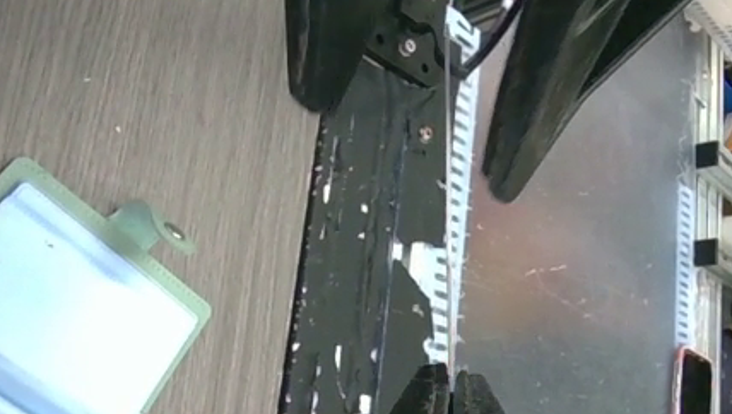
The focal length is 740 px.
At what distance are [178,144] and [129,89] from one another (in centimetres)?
3.2

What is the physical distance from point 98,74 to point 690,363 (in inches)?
24.30

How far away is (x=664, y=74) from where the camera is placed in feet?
2.570

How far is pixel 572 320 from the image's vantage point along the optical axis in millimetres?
588

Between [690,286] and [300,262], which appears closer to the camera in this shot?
[300,262]

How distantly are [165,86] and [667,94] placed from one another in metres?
0.591

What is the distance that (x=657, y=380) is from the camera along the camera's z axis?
2.234 feet

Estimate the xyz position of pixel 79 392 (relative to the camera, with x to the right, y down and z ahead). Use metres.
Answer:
(-0.115, 0.076, 0.308)

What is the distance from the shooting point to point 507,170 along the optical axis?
0.465 ft

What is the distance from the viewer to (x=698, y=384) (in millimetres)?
724

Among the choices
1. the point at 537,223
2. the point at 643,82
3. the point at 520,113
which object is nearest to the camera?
the point at 520,113

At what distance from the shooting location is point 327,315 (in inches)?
16.38

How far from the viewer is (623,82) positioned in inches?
27.95

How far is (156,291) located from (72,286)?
3.7 centimetres

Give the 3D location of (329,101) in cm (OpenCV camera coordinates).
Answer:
(-0.7, -2.2, 16.2)

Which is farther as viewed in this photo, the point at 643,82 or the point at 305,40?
the point at 643,82

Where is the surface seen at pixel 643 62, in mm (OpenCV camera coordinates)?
(287, -149, 750)

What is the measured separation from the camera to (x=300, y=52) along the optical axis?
0.499 feet

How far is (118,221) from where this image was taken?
13.41 inches

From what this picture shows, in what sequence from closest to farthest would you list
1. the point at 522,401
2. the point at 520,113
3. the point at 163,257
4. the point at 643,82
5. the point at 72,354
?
the point at 520,113, the point at 72,354, the point at 163,257, the point at 522,401, the point at 643,82

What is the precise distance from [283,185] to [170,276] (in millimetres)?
86

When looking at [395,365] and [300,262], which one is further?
[395,365]

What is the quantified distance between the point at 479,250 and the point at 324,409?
17.4cm
